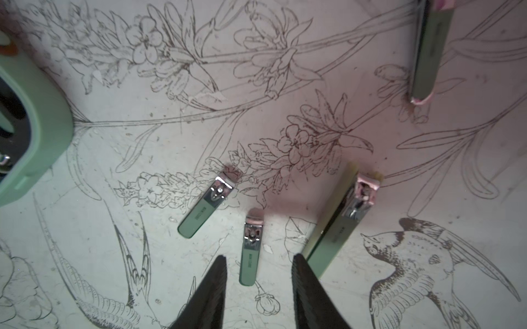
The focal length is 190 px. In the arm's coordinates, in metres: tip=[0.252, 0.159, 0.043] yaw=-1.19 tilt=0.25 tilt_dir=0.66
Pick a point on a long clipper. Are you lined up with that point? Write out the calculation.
Long clipper: pixel (355, 200)
Going straight down, the gripper lands at: (263, 236)
Offset right in the image: about 0.053 m
Offset up in the image: about 0.027 m
Image right, in the arm's axes = (cos(yaw), sin(yaw)) = (cos(-1.19), sin(-1.19)) = (0.372, -0.928)
Image up, in the arm's axes = (-sin(yaw), cos(yaw)) = (0.928, 0.372)
Move = offset right * image right + offset up * image up = 0.053 * (0.372, -0.928) + 0.027 * (0.928, 0.372) = (0.045, -0.039) m
New position = tip + move = (0.252, 0.159) + (0.045, -0.039) = (0.297, 0.120) m
Distance to move = sqrt(0.045^2 + (-0.039)^2) = 0.060 m
Lined up (within 0.02 m)? 0.060 >= 0.02, so no
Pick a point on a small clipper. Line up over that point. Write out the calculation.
Small clipper: pixel (222, 186)
Going straight down, the gripper lands at: (263, 236)
Offset right in the image: about -0.025 m
Offset up in the image: about 0.031 m
Image right, in the arm's axes = (cos(yaw), sin(yaw)) = (cos(-1.19), sin(-1.19)) = (0.372, -0.928)
Image up, in the arm's axes = (-sin(yaw), cos(yaw)) = (0.928, 0.372)
Move = offset right * image right + offset up * image up = -0.025 * (0.372, -0.928) + 0.031 * (0.928, 0.372) = (0.019, 0.035) m
New position = tip + move = (0.252, 0.159) + (0.019, 0.035) = (0.271, 0.194) m
Distance to move = sqrt(0.019^2 + 0.035^2) = 0.040 m
Lined up before moving (within 0.02 m)? 0.040 >= 0.02, so no
